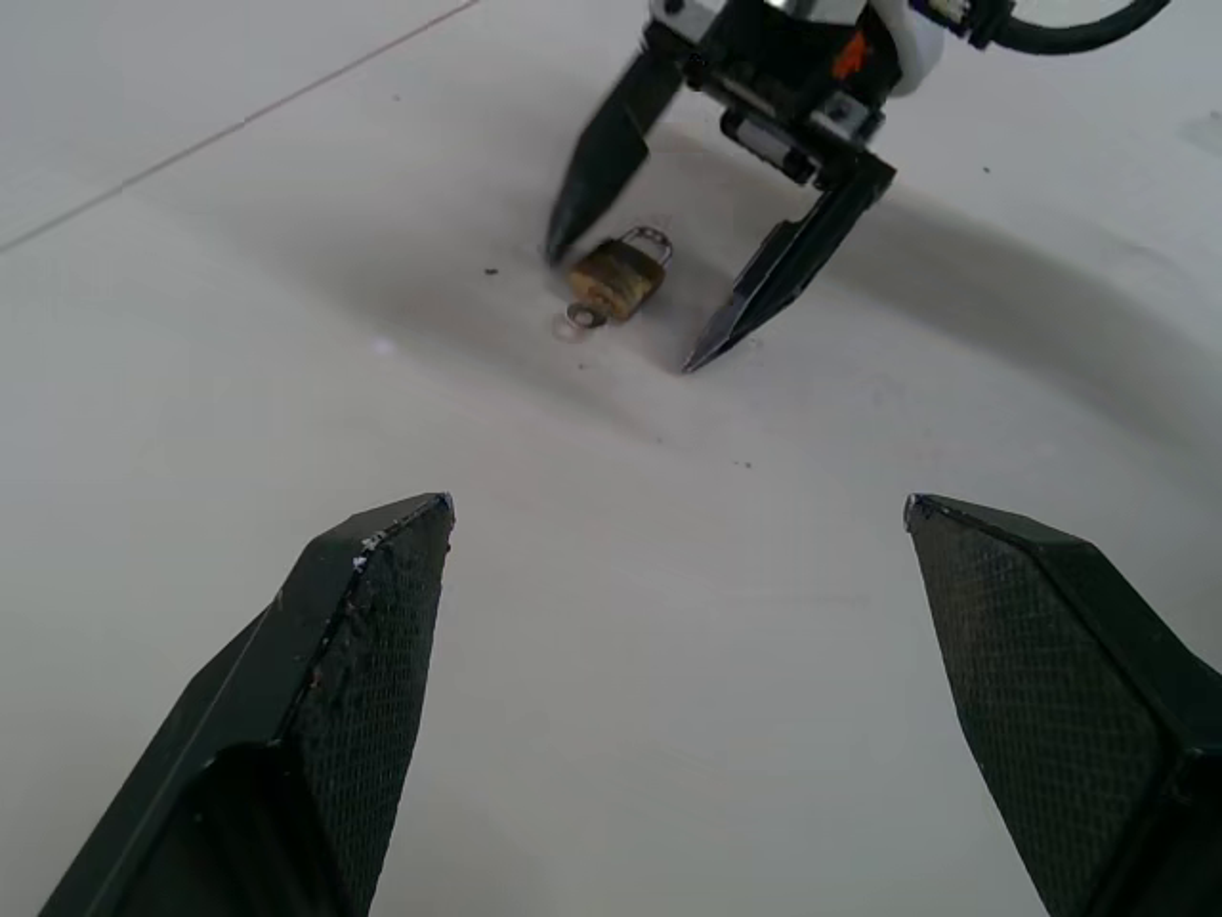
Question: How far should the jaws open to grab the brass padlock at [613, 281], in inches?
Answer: 0.9

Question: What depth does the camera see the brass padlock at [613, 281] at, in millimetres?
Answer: 235

